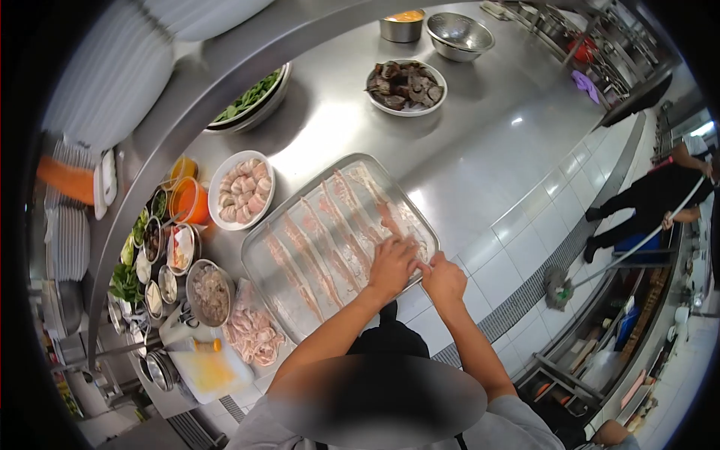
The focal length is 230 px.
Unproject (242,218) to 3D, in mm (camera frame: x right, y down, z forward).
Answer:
(-361, -53, 539)

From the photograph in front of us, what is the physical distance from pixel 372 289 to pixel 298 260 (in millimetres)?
216

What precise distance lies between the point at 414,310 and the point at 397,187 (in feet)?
3.438

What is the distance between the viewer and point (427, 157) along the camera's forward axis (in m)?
0.595

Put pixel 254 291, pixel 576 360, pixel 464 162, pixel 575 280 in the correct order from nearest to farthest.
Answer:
pixel 254 291 → pixel 464 162 → pixel 576 360 → pixel 575 280

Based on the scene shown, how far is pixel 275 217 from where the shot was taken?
56.4 centimetres

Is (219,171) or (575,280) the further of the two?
(575,280)

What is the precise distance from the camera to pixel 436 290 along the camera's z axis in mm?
465

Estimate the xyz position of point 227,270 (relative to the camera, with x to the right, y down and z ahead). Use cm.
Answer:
(-43.6, 9.1, 56.2)

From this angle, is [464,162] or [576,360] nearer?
[464,162]

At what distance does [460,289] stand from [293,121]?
2.177 feet

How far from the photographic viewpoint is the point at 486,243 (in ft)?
4.685

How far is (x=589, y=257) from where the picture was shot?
1173mm

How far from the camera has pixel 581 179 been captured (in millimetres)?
1301

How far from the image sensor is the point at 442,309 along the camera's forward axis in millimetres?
443

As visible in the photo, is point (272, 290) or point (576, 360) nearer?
point (272, 290)

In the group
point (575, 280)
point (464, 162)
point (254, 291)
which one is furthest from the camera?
point (575, 280)

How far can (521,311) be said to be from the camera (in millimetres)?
1349

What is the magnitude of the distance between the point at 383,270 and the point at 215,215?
49.0 cm

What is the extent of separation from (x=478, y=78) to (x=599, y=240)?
5.024 ft

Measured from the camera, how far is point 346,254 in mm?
565

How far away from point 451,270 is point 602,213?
1912 millimetres

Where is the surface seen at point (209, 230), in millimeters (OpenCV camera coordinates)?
(-528, -24, 583)
